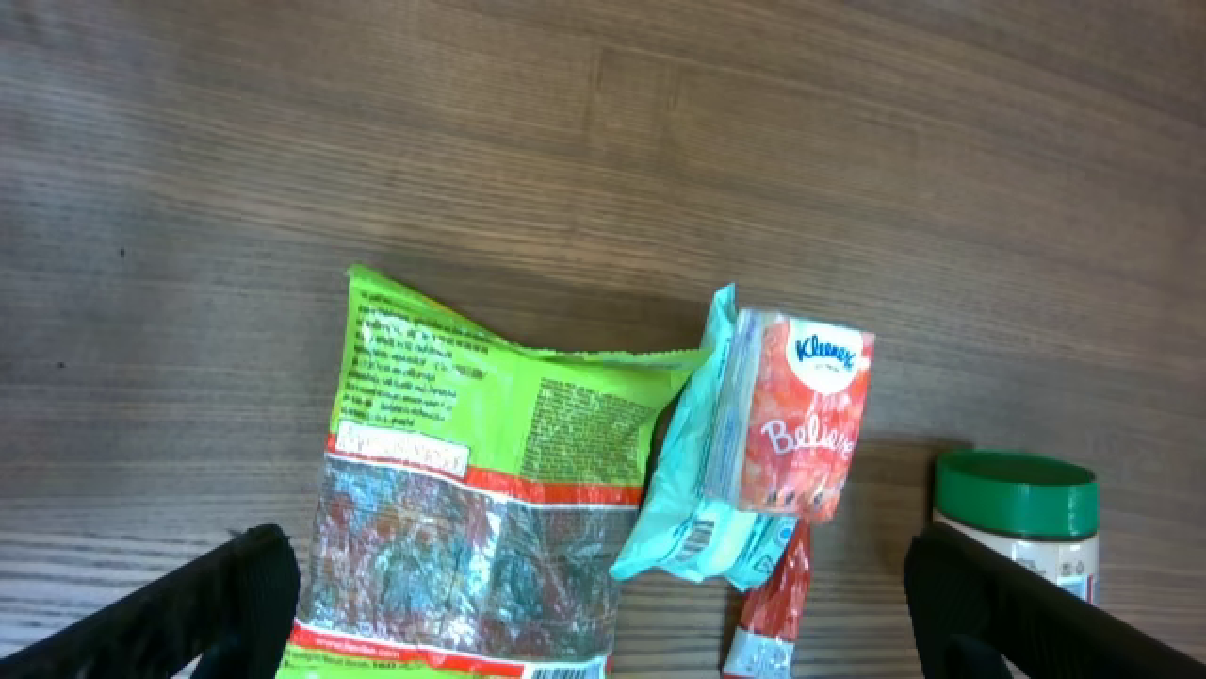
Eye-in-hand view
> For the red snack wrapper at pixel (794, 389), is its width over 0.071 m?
Nope.
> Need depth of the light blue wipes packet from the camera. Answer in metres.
About 0.242 m.
